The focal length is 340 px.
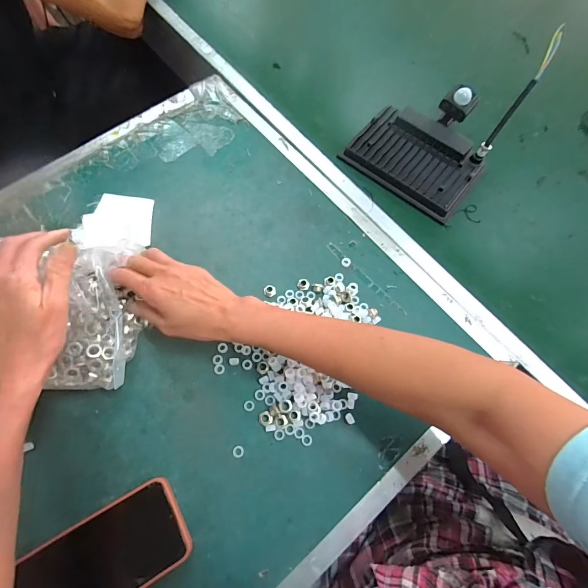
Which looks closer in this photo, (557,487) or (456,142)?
(557,487)

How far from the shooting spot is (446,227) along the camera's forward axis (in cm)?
47.3

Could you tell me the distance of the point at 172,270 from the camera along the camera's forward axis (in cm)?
34.5

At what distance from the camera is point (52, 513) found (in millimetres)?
345

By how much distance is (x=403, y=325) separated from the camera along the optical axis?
15.99 inches

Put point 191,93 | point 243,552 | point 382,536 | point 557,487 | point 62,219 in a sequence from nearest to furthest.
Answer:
1. point 557,487
2. point 243,552
3. point 382,536
4. point 62,219
5. point 191,93

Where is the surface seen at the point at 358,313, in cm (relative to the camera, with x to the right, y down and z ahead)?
(7.7, 2.3, 40.0)

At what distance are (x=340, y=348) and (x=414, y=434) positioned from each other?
156mm

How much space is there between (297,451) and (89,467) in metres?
0.218

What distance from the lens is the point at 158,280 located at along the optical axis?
33.7cm

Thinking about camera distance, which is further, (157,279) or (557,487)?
(157,279)

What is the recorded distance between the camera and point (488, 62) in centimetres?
62.3

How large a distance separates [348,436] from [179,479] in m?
0.180

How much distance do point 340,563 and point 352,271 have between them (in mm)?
339

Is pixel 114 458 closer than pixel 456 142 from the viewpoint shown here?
Yes

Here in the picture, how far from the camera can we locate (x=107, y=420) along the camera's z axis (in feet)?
1.198

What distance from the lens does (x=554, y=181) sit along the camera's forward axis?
20.00 inches

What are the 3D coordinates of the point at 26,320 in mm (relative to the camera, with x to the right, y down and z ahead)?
(-221, 22, 280)

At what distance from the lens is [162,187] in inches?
18.76

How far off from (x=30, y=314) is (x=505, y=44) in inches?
33.88

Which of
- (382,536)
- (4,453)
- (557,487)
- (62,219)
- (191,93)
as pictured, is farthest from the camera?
(191,93)

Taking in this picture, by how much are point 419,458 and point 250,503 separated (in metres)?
0.179

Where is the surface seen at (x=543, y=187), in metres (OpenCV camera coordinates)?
(0.371, -0.159, 0.502)
